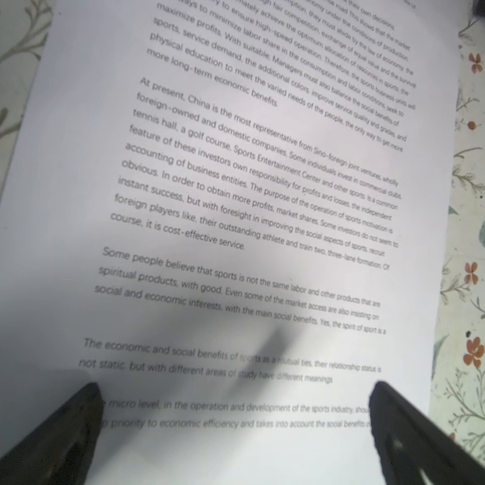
How should the TCP move, along its own three axes, to reach the paper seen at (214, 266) (inches)? Answer in JSON. Positive means right and down and forward.
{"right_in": -0.3, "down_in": -1.1, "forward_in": 1.5}
